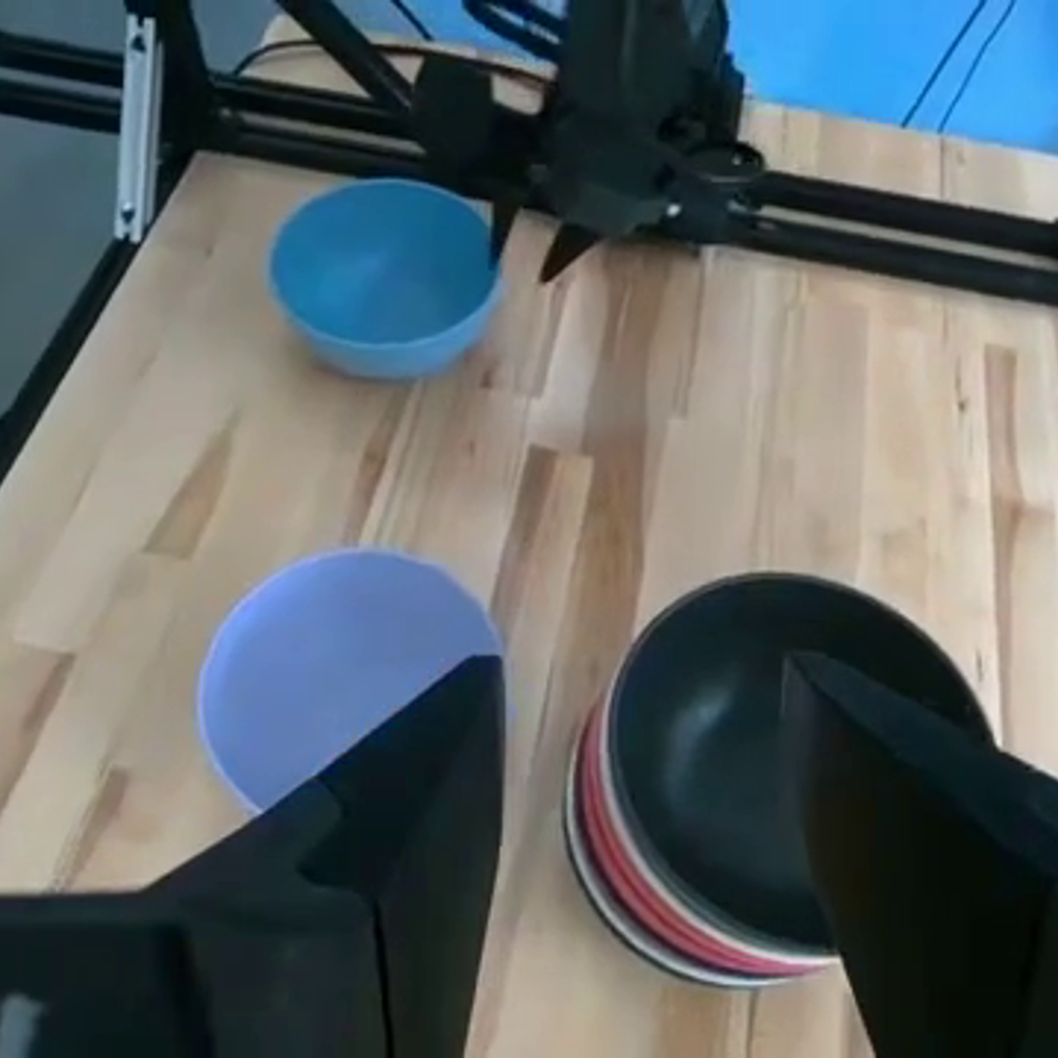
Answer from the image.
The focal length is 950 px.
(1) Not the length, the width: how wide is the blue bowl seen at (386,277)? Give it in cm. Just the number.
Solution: 14.6
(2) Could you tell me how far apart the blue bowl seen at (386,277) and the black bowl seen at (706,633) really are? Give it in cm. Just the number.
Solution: 38.3
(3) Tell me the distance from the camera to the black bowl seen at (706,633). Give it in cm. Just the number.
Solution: 41.9
